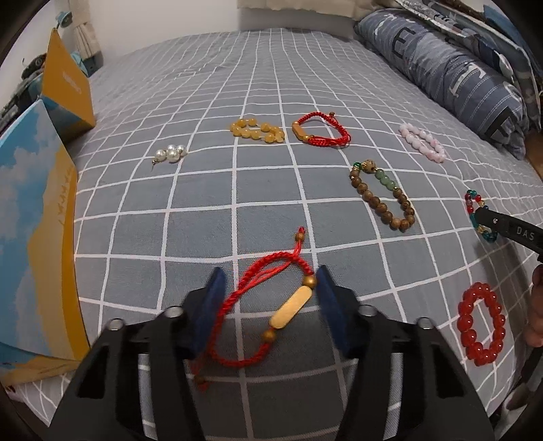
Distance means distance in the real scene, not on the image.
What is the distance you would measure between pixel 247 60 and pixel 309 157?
50.8cm

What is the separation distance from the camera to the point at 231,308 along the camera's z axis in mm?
107

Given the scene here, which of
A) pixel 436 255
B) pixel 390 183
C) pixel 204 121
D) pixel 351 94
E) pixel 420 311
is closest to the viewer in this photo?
pixel 420 311

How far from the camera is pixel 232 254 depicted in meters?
0.125

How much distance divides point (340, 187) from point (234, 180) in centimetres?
8.4

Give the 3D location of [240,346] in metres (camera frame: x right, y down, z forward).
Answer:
(-0.015, 0.065, 0.095)

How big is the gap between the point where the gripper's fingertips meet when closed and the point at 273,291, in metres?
0.018

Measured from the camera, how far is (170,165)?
0.170 metres

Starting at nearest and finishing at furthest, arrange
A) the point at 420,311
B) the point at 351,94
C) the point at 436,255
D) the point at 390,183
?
the point at 420,311, the point at 436,255, the point at 390,183, the point at 351,94

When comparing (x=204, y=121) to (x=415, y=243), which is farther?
(x=204, y=121)

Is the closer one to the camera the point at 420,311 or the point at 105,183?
the point at 420,311

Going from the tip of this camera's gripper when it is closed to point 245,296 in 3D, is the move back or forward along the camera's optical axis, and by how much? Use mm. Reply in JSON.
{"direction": "back", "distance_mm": 19}

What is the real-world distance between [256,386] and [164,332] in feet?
0.185

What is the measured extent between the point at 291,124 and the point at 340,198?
0.117 meters

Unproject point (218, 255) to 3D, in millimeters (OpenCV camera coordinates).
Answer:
(-31, 20, 124)

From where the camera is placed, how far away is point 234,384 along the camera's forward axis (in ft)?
0.266

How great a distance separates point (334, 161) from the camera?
17.5cm

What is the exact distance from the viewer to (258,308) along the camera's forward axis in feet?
0.352

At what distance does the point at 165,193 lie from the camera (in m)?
0.150

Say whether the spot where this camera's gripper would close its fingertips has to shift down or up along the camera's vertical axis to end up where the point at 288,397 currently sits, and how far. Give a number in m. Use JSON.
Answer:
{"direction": "down", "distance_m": 0.052}

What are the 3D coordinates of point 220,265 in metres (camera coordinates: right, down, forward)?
(-0.029, 0.025, 0.121)

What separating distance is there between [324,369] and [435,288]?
10.0 cm

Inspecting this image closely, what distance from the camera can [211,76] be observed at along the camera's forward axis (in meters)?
0.368

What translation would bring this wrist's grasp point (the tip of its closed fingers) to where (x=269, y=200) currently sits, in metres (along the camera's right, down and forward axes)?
(0.000, -0.051, 0.018)

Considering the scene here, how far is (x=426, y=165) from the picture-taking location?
0.617 feet

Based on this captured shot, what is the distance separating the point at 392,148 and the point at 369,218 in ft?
0.404
